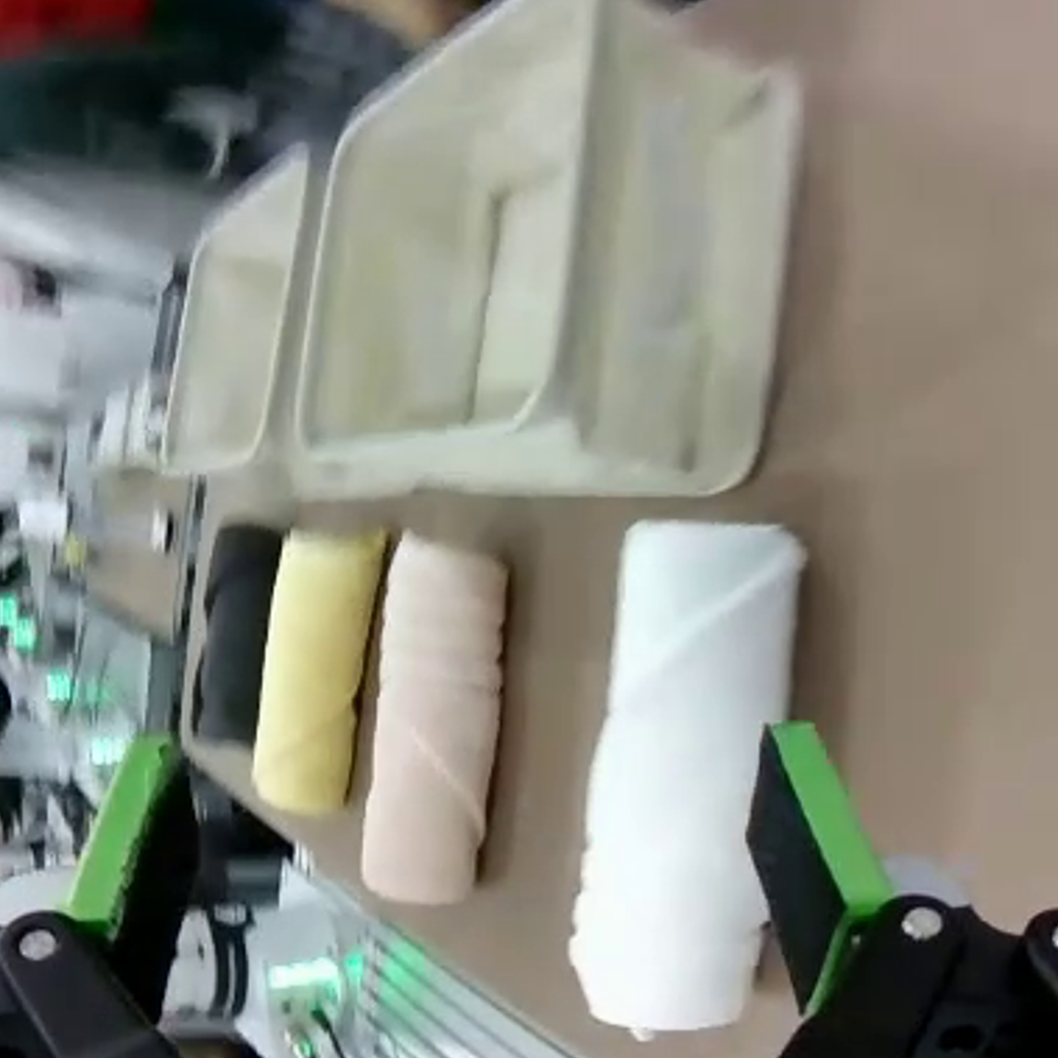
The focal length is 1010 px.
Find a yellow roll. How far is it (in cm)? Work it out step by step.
Pixel: (328, 584)
Edge pixels: (292, 812), (334, 536)
Span in pixels = sqrt((334 - 292)^2 + (812 - 536)^2) = 279 px
True span: about 21.9 cm
Depth = focal length * true span / span in pixels = 1010 * 21.9 / 279 = 79.3 cm
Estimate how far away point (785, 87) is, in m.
0.47
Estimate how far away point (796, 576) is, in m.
0.43
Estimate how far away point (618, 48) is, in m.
0.42
